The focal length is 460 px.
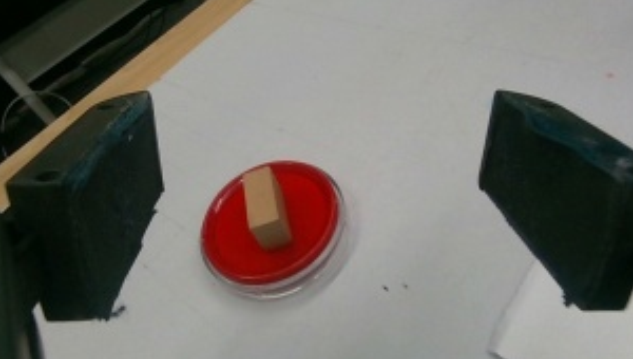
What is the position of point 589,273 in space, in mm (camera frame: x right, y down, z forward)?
(47, 16, 81)

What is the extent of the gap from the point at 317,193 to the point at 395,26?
168 millimetres

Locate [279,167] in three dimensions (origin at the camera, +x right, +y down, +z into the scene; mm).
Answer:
(-22, -7, 265)

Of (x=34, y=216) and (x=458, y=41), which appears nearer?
(x=34, y=216)

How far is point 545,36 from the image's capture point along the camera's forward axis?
293mm

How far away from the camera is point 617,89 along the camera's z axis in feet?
0.828

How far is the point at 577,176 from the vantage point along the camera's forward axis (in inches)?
3.26

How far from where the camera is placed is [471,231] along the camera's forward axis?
0.223 metres

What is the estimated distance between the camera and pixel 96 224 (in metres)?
0.076

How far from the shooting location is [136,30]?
1.622 metres

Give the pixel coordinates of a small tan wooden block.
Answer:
(264,205)

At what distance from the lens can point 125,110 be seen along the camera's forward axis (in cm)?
9.4

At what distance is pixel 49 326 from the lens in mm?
254

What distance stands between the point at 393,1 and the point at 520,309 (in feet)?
0.864

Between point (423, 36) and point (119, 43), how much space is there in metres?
1.548

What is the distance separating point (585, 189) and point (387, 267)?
0.149m

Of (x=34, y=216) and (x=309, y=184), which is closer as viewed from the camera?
(x=34, y=216)

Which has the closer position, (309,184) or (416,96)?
(309,184)
